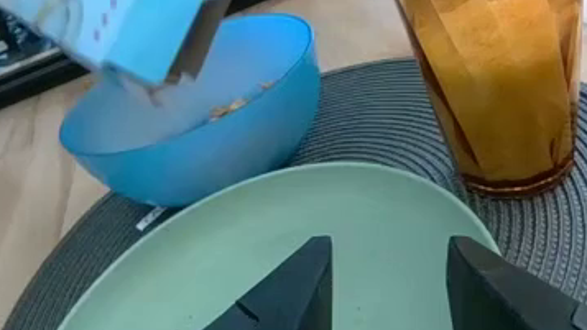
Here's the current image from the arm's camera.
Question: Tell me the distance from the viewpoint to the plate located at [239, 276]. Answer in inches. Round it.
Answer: about 11 in

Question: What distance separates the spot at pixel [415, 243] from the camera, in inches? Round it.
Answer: about 9 in

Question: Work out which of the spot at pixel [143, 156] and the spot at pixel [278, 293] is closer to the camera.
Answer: the spot at pixel [278, 293]

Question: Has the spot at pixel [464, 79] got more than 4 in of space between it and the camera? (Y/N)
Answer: Y

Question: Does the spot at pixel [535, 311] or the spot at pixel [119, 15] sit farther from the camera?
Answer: the spot at pixel [119, 15]

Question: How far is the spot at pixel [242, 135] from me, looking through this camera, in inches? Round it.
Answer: about 11 in

